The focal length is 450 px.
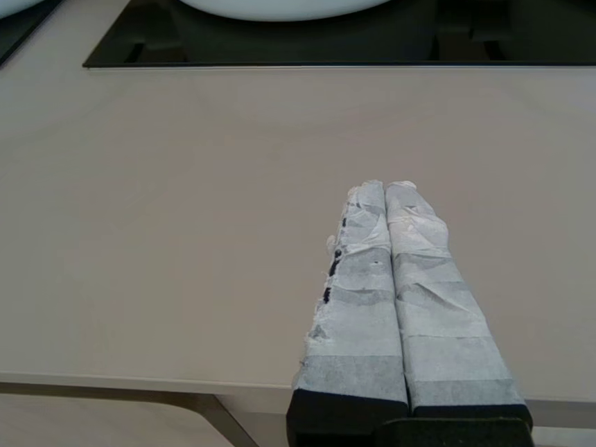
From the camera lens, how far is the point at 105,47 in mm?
455

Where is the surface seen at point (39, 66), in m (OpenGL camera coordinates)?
(-0.242, 0.148, -0.450)

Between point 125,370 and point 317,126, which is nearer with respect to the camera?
point 125,370

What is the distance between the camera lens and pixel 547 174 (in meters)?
0.29

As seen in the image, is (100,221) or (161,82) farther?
(161,82)

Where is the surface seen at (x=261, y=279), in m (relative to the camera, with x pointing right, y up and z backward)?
(-0.020, -0.033, -0.265)

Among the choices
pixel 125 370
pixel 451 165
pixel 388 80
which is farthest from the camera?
pixel 388 80

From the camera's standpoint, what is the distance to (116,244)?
0.975 feet

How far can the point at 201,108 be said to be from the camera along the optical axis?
14.87 inches

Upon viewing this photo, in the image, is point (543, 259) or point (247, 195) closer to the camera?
point (543, 259)

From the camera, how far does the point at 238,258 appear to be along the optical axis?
0.910 ft

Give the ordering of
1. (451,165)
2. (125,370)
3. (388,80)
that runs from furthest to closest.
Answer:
1. (388,80)
2. (451,165)
3. (125,370)

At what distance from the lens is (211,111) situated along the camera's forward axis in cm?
37.4

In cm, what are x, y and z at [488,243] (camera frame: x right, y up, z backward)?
(11.4, -1.2, -25.9)

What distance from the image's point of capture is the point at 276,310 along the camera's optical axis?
25.1 centimetres

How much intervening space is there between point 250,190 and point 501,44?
26.5 cm

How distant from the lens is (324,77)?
38.4 cm

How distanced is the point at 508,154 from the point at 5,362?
0.33 m

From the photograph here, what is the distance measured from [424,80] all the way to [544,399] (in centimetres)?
26.3

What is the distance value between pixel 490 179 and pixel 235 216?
17.2 cm

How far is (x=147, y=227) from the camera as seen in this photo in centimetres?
30.3

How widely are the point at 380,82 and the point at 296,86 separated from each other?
2.77 inches

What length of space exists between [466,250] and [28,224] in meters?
0.29
